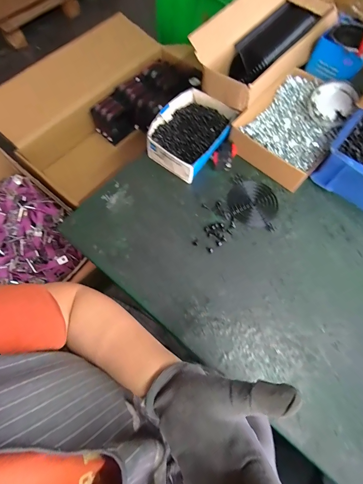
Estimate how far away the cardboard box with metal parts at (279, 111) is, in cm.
49.7
